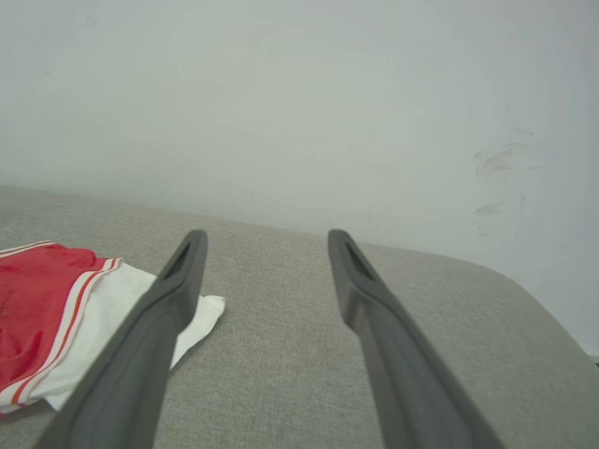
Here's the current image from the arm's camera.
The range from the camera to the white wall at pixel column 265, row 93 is 51.9 cm.
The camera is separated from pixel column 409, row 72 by 49.9 cm.
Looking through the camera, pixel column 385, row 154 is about 56.0 cm away.
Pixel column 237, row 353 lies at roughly 23.9 cm from the camera.
